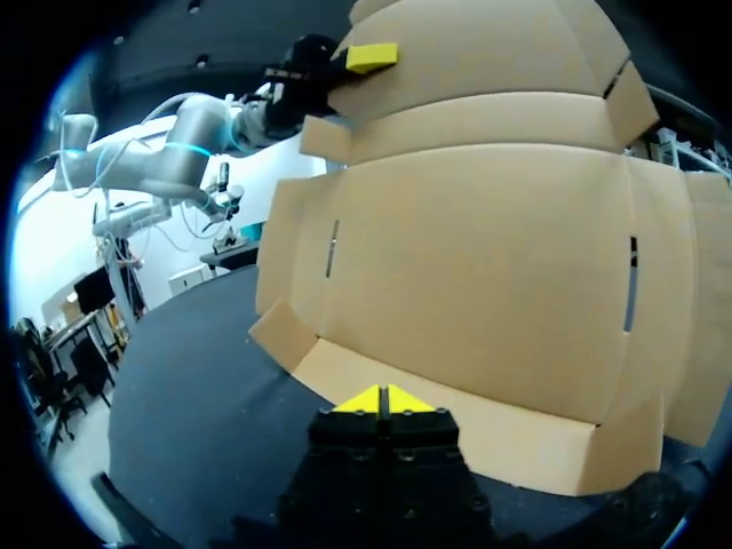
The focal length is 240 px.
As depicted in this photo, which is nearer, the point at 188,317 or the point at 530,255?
the point at 530,255

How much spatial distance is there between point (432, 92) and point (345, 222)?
0.395 feet

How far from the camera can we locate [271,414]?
4.80 inches

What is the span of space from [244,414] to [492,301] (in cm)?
16.1

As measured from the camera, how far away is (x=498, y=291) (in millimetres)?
110

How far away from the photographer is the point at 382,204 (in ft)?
0.517

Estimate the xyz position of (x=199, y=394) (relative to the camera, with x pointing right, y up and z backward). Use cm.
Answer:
(-14.4, -7.8, -13.5)

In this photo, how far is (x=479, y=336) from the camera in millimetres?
116

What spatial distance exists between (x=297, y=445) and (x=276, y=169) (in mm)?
3523

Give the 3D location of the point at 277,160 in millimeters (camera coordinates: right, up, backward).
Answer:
(-1478, 1865, -2743)

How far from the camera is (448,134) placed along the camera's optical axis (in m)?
0.122

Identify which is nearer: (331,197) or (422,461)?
(422,461)

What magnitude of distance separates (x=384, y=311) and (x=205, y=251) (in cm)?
294.4

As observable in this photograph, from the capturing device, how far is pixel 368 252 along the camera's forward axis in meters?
0.165

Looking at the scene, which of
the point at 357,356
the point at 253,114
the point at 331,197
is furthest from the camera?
the point at 253,114

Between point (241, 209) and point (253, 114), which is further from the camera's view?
point (241, 209)

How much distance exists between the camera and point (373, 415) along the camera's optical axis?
0.082m

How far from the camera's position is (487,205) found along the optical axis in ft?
0.366

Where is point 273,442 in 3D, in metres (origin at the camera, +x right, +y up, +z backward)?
(-0.059, -0.081, -0.102)

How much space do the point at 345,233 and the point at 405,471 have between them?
162 mm

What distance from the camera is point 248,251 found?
108.7 centimetres

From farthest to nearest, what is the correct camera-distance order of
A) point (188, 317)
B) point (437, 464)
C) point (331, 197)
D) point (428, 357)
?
point (188, 317)
point (331, 197)
point (428, 357)
point (437, 464)

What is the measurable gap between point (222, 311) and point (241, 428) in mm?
248
